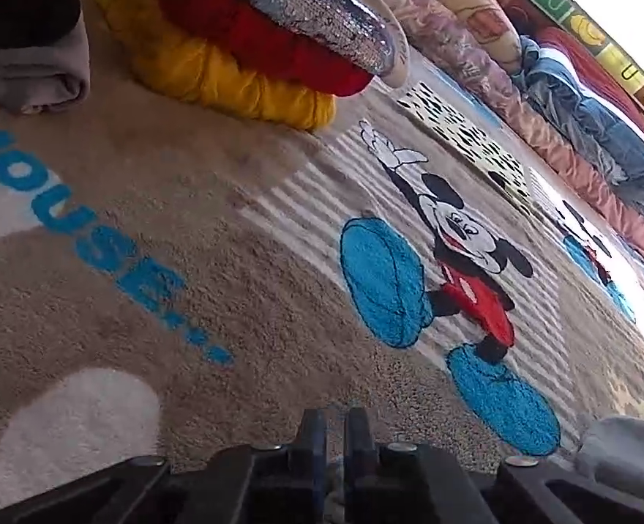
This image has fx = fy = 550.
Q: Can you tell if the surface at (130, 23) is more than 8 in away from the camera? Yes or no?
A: Yes.
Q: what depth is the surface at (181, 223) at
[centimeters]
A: Approximately 29.5 cm.
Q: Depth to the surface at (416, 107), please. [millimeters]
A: Approximately 825 mm.
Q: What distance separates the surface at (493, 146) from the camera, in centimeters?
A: Approximately 99.3 cm.
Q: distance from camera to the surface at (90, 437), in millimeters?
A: Approximately 180 mm.
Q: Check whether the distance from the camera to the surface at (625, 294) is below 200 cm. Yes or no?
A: Yes.
